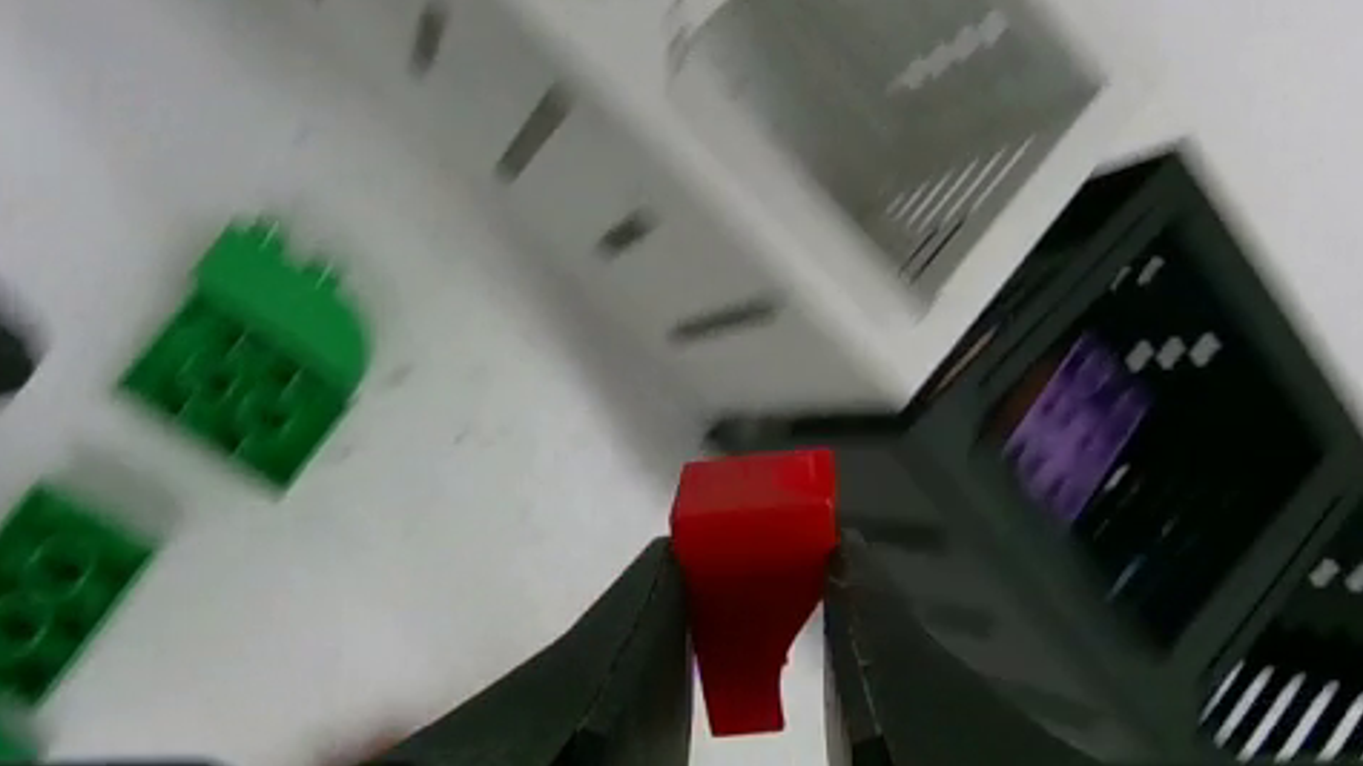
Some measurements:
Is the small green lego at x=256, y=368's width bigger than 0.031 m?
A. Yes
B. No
A

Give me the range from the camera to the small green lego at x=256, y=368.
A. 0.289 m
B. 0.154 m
A

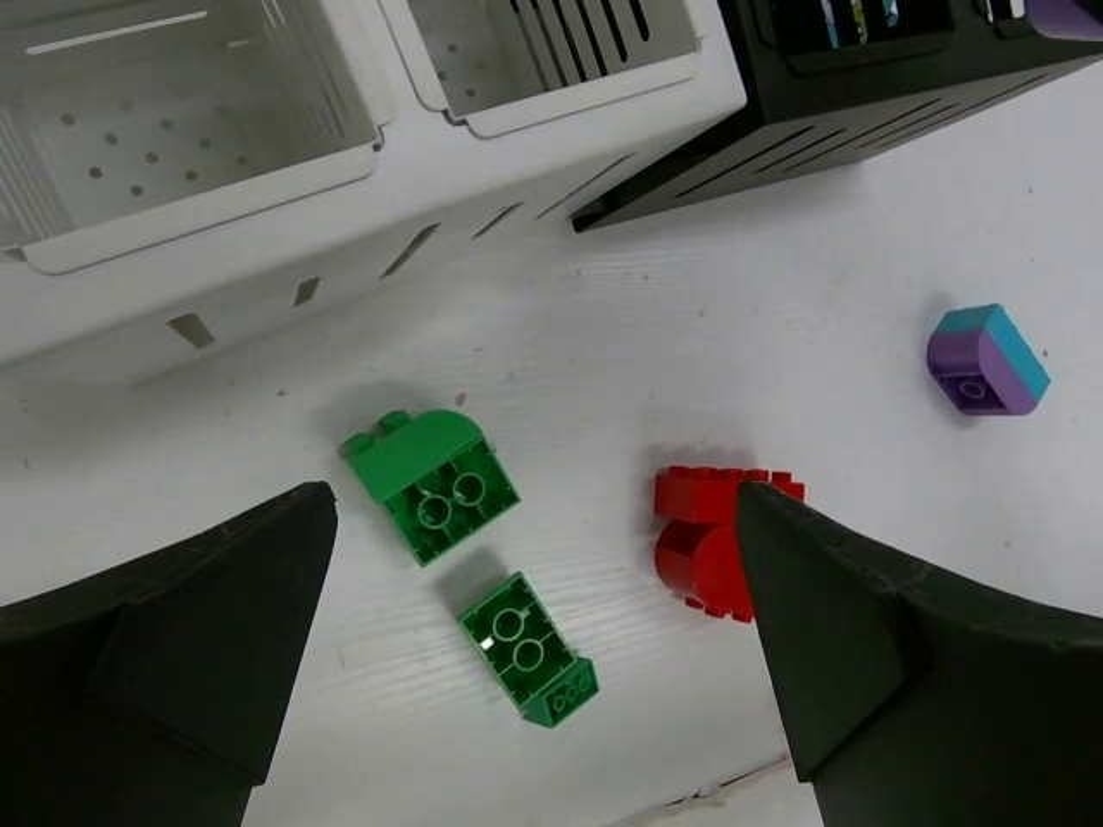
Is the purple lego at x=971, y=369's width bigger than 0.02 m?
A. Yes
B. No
A

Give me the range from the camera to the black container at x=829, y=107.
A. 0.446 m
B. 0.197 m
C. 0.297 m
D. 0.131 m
B

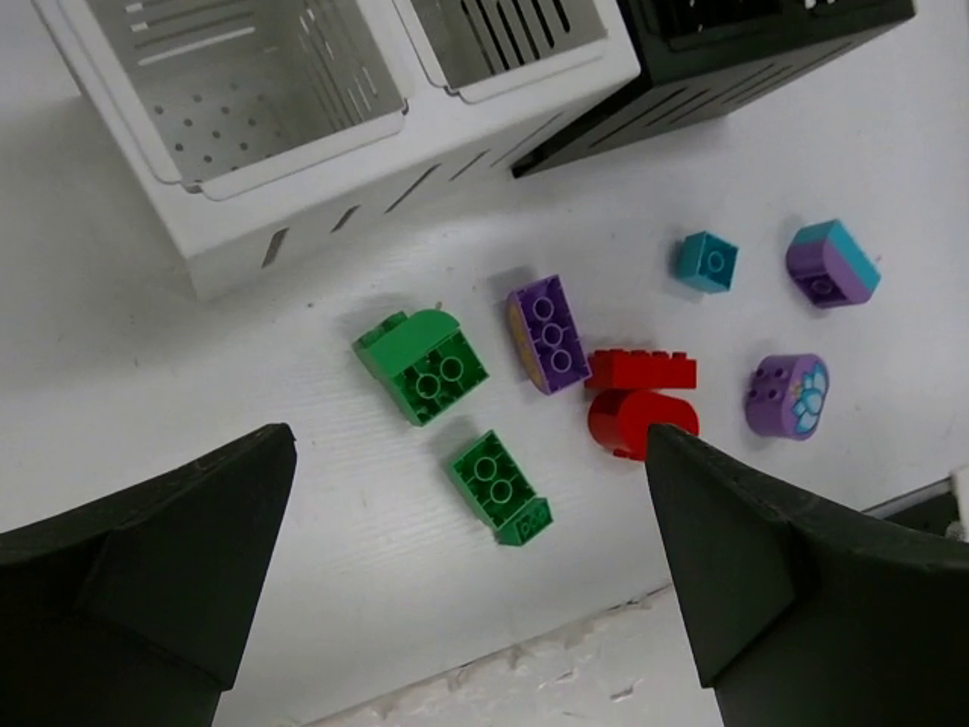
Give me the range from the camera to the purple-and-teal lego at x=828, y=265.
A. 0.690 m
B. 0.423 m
B

